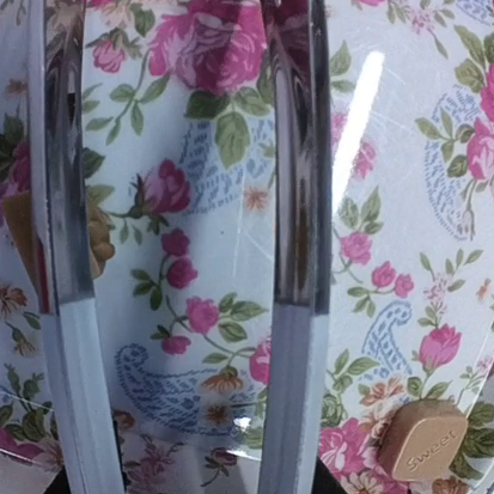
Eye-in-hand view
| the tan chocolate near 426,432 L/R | right |
